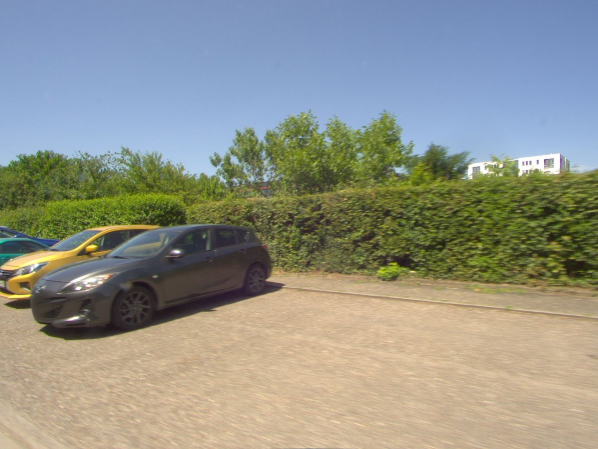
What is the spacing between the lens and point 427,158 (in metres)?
9.49

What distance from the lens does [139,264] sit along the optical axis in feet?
18.6

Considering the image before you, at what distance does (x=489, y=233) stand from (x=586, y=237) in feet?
5.16

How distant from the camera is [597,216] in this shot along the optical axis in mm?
6330

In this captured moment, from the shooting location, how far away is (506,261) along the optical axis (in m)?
7.13

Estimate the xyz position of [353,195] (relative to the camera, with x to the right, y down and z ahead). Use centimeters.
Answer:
(133, -67, 898)

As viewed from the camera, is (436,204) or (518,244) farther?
(436,204)

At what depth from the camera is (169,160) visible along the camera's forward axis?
20660 millimetres

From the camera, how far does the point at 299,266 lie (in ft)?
32.8

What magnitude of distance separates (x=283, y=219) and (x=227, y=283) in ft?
12.4

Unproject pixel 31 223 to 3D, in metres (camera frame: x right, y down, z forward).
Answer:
(-14.42, -0.03, 20.29)

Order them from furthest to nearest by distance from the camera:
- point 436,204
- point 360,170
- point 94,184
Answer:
1. point 94,184
2. point 360,170
3. point 436,204

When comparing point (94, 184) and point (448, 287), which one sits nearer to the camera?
point (448, 287)

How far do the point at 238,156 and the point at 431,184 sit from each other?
691cm

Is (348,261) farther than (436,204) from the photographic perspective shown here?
Yes

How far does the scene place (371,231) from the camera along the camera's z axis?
8722 millimetres

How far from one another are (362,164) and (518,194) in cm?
393

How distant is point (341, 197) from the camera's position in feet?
31.4

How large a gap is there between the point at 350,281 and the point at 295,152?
403 centimetres

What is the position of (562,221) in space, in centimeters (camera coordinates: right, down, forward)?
(483, -5, 657)

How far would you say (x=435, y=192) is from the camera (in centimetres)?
789

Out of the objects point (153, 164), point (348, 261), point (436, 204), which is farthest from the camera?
point (153, 164)

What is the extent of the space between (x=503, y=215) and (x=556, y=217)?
867mm
